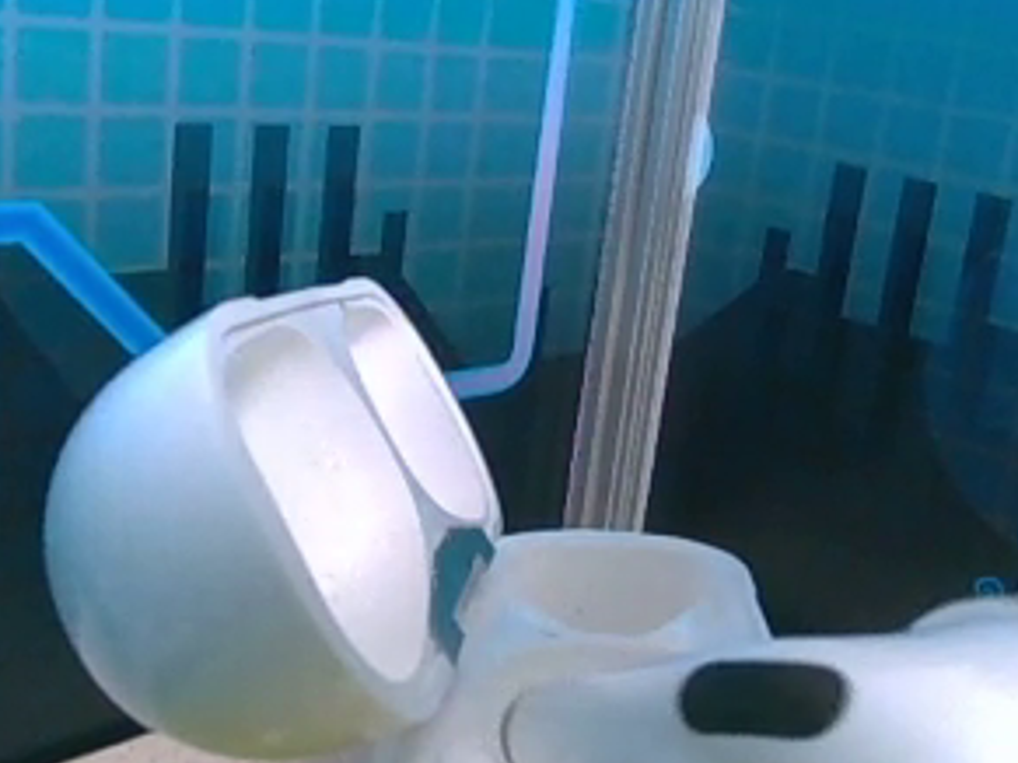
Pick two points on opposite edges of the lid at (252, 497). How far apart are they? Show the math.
True size ~ 2.1 cm
Opposite edges: (173, 338), (373, 739)
Size in pixels = sqrt((373 - 173)**2 + (739 - 338)**2) = 448 px
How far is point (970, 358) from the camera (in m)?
0.728
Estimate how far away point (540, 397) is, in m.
0.837
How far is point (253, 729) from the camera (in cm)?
6.2
